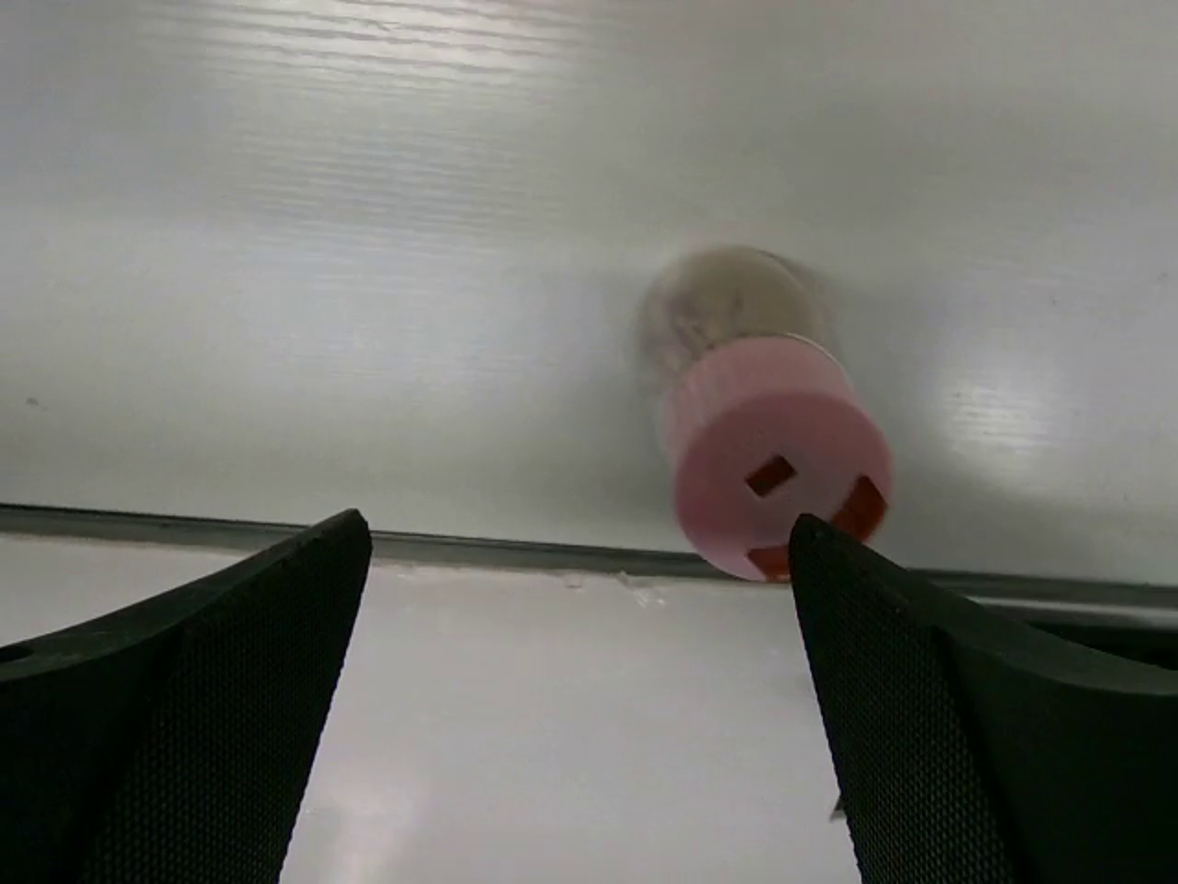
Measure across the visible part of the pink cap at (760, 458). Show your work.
True size ≈ 4.2 cm
Endpoints: (675, 503), (860, 408)
Apparent size = √((860 - 675)² + (503 - 408)²) = 208 px
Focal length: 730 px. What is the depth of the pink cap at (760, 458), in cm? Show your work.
Depth = focal length × true size / apparent size = 730 × 4.2 / 208 = 14.7 cm
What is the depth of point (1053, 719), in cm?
6.0
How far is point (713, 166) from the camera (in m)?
0.223
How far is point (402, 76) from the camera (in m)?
0.215
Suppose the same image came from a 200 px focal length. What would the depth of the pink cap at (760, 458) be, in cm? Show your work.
Depth = focal length × true size / apparent size = 200 × 4.2 / 208 = 4.0 cm
